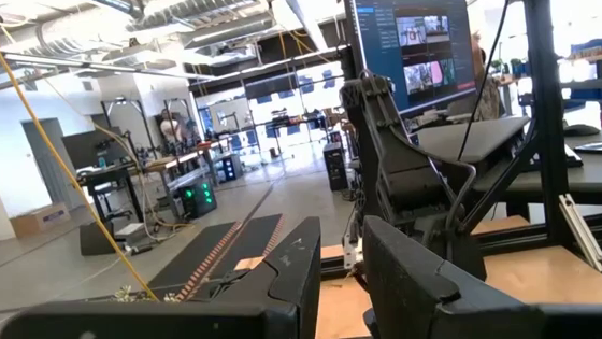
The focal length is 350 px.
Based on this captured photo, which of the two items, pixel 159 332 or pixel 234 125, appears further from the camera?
pixel 234 125

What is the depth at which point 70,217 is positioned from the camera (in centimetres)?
524.1

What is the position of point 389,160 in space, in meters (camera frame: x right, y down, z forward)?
(0.112, -0.011, 0.437)

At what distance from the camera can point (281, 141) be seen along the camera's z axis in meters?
5.498

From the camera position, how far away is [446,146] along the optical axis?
109.0cm

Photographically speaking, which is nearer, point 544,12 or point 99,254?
point 544,12

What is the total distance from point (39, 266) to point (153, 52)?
3069 mm

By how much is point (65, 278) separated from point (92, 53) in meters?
3.064

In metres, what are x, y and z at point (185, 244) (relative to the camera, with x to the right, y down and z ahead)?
(-1.167, 0.762, 3.521)

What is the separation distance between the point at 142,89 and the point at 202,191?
6.405ft

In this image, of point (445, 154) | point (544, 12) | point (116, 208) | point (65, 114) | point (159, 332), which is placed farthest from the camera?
point (65, 114)

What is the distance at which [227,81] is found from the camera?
551.8 cm

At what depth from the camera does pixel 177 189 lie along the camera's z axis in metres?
4.429

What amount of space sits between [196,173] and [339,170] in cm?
202.8

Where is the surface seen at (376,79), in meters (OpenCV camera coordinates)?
(0.116, -0.138, 0.532)

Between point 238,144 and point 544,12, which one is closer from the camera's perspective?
point 544,12

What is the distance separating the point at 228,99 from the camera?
213.41 inches

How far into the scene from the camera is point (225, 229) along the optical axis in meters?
3.692

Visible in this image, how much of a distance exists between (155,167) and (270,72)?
7.750ft

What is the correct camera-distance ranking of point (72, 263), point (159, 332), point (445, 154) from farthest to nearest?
point (72, 263) → point (445, 154) → point (159, 332)

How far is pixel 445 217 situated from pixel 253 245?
9.375 feet

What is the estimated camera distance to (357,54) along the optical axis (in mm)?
1024

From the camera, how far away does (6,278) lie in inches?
145.13
